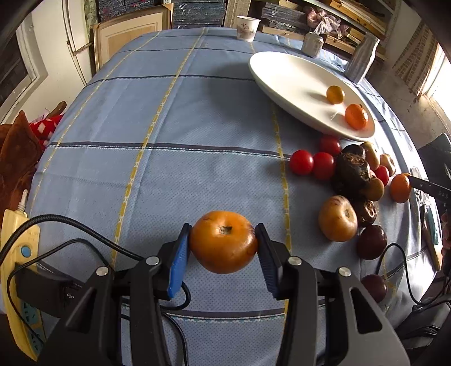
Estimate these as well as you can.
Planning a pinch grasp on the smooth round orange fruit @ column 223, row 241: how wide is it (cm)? 4.2cm
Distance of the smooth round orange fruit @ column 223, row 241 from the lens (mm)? 99mm
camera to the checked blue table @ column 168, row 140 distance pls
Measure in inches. 7.3in
